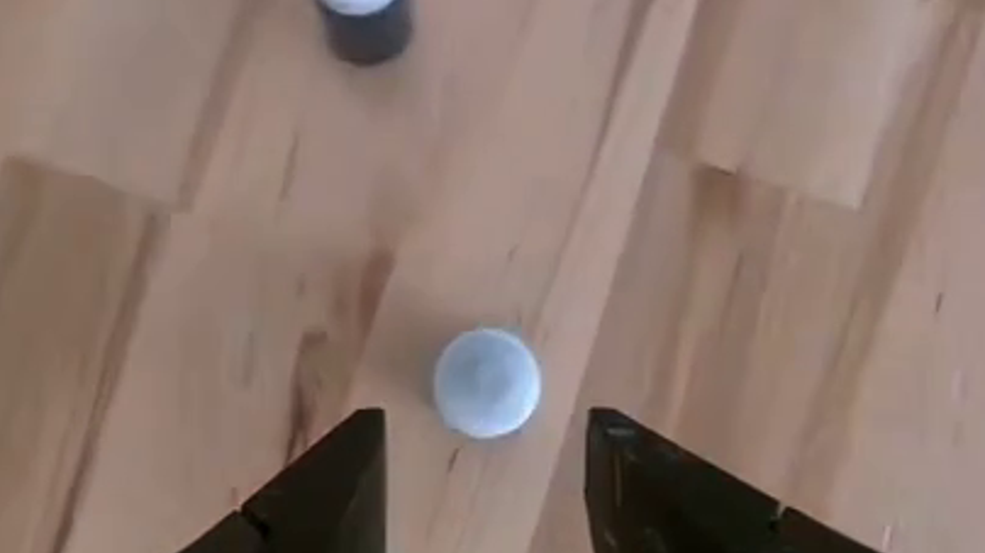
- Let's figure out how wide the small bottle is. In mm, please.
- 18 mm
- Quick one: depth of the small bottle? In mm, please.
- 128 mm
